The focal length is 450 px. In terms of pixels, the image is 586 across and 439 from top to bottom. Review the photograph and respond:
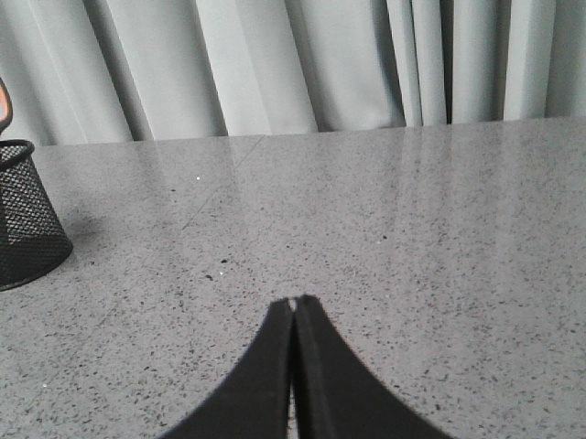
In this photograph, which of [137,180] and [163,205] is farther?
[137,180]

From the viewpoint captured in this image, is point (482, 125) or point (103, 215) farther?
point (482, 125)

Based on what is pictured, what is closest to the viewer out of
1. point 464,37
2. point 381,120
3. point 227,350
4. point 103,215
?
point 227,350

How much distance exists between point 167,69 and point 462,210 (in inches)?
17.14

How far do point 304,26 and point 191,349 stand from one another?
442mm

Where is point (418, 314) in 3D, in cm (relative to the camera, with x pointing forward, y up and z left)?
(26.9, -6.2, -7.3)

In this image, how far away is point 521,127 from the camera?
0.51 m

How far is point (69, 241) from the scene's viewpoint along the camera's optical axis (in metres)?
0.40

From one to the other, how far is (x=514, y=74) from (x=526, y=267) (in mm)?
319

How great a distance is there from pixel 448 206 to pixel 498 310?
131 mm

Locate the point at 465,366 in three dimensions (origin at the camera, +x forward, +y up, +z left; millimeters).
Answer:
(231, -80, -87)

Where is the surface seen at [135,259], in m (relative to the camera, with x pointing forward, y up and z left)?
(0.372, -0.041, 0.133)

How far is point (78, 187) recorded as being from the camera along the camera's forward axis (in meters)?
0.54

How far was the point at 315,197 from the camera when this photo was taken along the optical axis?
1.410 feet

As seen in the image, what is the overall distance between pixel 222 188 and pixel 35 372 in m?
0.25

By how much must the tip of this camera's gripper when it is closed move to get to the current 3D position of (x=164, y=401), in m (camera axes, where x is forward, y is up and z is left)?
(0.122, -0.069, 0.071)

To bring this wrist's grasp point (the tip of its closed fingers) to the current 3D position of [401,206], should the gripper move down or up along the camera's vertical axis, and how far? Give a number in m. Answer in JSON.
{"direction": "up", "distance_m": 0.035}

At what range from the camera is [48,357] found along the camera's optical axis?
0.28 m

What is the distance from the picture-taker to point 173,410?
0.23 metres

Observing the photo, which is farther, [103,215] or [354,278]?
[103,215]

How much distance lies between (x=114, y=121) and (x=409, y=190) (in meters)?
0.46

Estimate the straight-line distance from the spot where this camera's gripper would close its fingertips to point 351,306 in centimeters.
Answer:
17.2

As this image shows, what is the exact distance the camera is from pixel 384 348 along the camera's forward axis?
9.80 inches

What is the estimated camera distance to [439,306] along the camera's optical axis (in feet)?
0.89

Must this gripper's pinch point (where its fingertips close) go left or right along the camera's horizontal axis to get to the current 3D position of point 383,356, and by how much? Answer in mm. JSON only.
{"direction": "right", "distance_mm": 46}

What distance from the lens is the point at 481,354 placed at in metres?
0.24

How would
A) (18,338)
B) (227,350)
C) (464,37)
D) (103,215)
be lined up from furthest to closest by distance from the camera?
(464,37), (103,215), (18,338), (227,350)
